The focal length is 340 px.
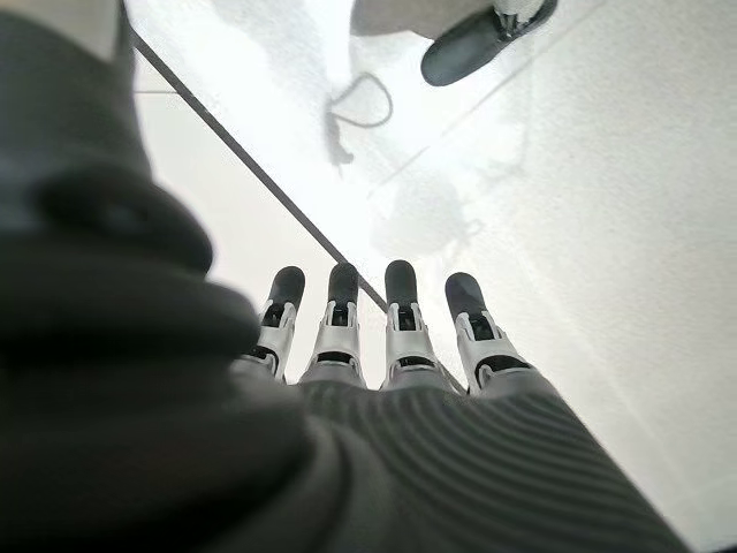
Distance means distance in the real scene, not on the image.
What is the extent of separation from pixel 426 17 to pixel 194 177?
1.187 feet

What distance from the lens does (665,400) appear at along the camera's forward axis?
2.087 feet

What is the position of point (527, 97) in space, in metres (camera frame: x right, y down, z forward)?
(0.258, -0.249, 0.465)

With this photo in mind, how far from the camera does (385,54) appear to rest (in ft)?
1.52

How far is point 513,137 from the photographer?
19.25 inches

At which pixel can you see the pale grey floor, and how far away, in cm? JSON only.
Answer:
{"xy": [599, 230], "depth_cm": 52.9}

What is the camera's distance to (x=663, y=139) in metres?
0.46

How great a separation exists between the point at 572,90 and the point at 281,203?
1.402 ft

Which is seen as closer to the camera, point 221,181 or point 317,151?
point 221,181

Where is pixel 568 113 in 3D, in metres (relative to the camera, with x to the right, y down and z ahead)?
(0.315, -0.229, 0.467)

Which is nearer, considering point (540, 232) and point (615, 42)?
point (615, 42)

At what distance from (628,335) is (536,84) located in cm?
45.6

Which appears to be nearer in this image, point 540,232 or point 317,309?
point 317,309

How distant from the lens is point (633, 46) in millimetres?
424

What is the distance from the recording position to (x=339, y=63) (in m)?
0.47

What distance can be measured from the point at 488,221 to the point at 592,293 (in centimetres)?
22.1

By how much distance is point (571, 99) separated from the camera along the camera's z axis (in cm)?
46.0

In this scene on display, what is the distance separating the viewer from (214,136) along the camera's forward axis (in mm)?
455
